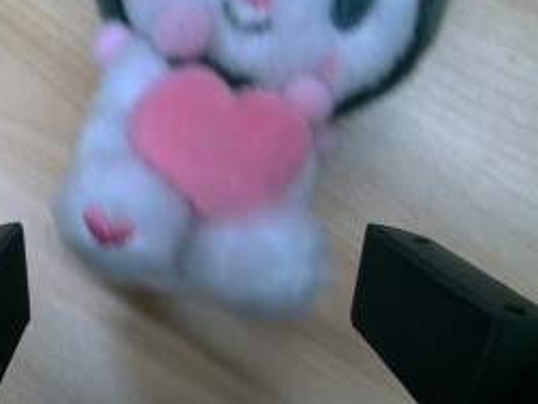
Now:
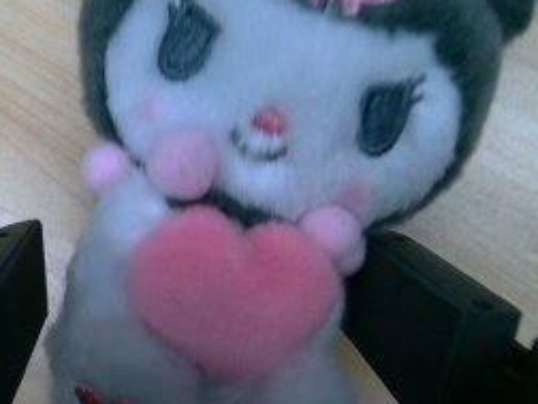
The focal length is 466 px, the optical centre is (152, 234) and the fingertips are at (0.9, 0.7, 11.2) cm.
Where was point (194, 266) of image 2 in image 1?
[189, 108]
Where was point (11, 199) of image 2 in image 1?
[17, 107]
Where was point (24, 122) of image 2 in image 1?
[31, 36]
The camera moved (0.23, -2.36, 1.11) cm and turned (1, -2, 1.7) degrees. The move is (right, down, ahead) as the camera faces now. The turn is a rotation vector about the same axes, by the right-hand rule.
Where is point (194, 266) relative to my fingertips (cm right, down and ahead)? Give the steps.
Same point in image 1: (189, 108)
Lens distortion: small
Without the rotation = (189, 108) rotated by (-1, 2, -1.7) degrees = (202, 115)
Parallax in y = 115 - 266 = -151 px
Pixels from centre = 115 - 234 = -119 px
Depth = (focal length * move down - pixels from centre * move ahead) / parallax = (466 * (-2.36) - (-119) * 1.11) / (-151) = (-1099.76 - (-132.09)) / (-151) = -967.67 / (-151) = 6.4 cm
Right of the camera = (x - centre x) * depth / focal length = (194 - 152) * 6.4 / 466 = 0.6 cm
Down from the camera = (y - centre y) * depth / focal length = (266 - 234) * 6.4 / 466 = 0.4 cm
Offset = (right, down, depth) - fingertips = (0.6, 0.4, 6.4) - (0.9, 0.7, 11.2) = (-0.3, -0.3, -4.8) cm
Between the fingers? maybe
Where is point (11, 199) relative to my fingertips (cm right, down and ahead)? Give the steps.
Same point in image 1: (17, 107)
Lens distortion: small
Without the rotation = (17, 107) rotated by (-1, 2, -1.7) degrees = (32, 121)
Parallax in y = 121 - 199 = -78 px
Pixels from centre = 121 - 234 = -113 px
Depth = (focal length * move down - pixels from centre * move ahead) / parallax = (466 * (-2.36) - (-113) * 1.11) / (-78) = (-1099.76 - (-125.43)) / (-78) = -974.33 / (-78) = 12.5 cm
Right of the camera = (x - centre x) * depth / focal length = (11 - 152) * 12.5 / 466 = -3.8 cm
Down from the camera = (y - centre y) * depth / focal length = (199 - 234) * 12.5 / 466 = -0.9 cm
Offset = (right, down, depth) - fingertips = (-3.8, -0.9, 12.5) - (0.9, 0.7, 11.2) = (-4.7, -1.6, 1.3) cm
Between the fingers? no
